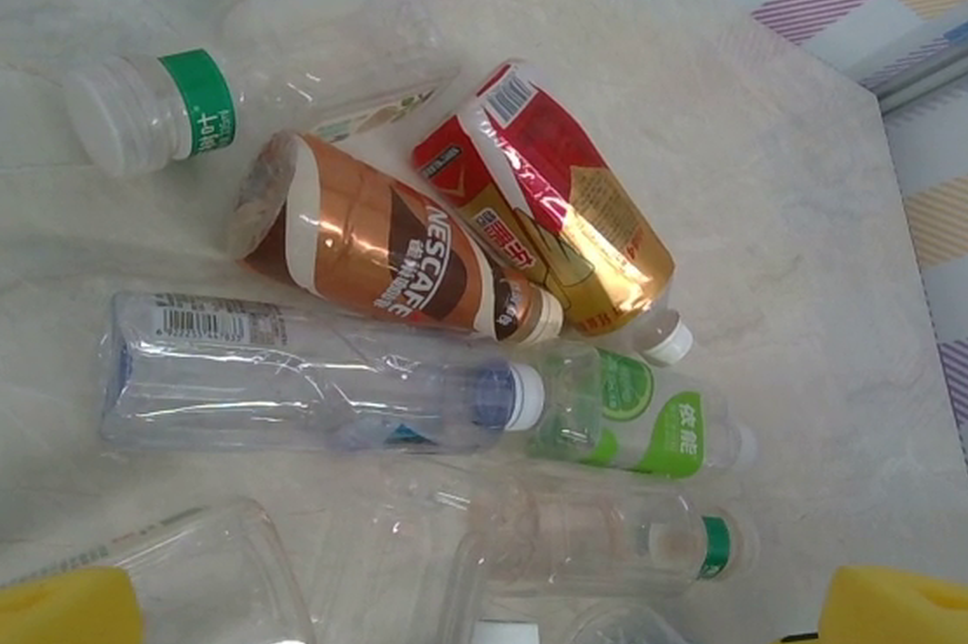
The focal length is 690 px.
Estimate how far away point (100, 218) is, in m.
0.263
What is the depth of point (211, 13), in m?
0.313
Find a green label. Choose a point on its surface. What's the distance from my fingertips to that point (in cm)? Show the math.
Where the fingertips would meet: at (479, 603), depth ≈ 9.3 cm
Green label: at (199, 80), depth ≈ 25.0 cm
Forward = object depth - fingertip depth = 25.0 - 9.3 = 15.7 cm
Right of the fingertips ≈ -10.2 cm
Down from the fingertips ≈ -13.2 cm
Total distance = √(forward² + right² + down²) = √(15.7² + (-10.2)² + (-13.2)²) = 22.9 cm
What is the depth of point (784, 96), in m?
0.635
